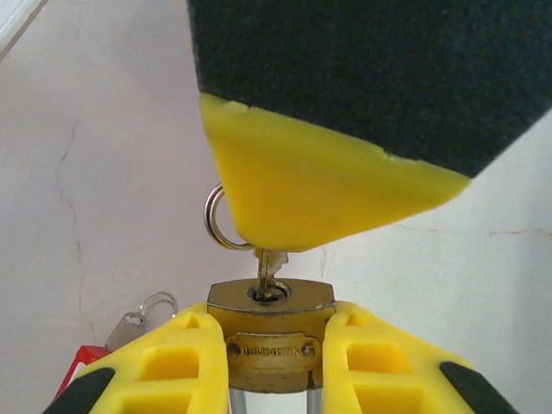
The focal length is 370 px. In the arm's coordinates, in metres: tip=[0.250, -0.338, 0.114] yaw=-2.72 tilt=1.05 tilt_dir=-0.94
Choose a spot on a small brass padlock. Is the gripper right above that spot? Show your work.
Small brass padlock: at (270, 351)
Where the gripper would land: (277, 326)
Error right in the picture ≈ 0.002 m
Error up in the picture ≈ -0.008 m
Picture right, in the arm's axes = (cos(yaw), sin(yaw)) = (cos(-2.72), sin(-2.72)) = (-0.912, -0.409)
Picture up, in the arm's axes = (-sin(yaw), cos(yaw)) = (0.409, -0.912)
Move = error right × picture right + error up × picture up = 0.002 × (-0.912, -0.409) + (-0.008) × (0.409, -0.912) = (-0.005, 0.006) m
New position = tip + move = (0.250, -0.338) + (-0.005, 0.006) = (0.245, -0.332) m
Distance to move = √((-0.005)² + 0.006²) = 0.008 m
Lined up (within 0.02 m)? 0.008 < 0.02, so yes
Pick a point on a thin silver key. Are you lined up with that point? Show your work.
Thin silver key: at (266, 270)
Where the gripper would land: (277, 326)
Error right in the picture ≈ 0.002 m
Error up in the picture ≈ 0.010 m
Picture right, in the arm's axes = (cos(yaw), sin(yaw)) = (cos(-2.72), sin(-2.72)) = (-0.912, -0.409)
Picture up, in the arm's axes = (-sin(yaw), cos(yaw)) = (0.409, -0.912)
Move = error right × picture right + error up × picture up = 0.002 × (-0.912, -0.409) + 0.010 × (0.409, -0.912) = (0.002, -0.010) m
New position = tip + move = (0.250, -0.338) + (0.002, -0.010) = (0.252, -0.348) m
Distance to move = √(0.002² + (-0.010)²) = 0.010 m
Lined up (within 0.02 m)? 0.010 < 0.02, so yes
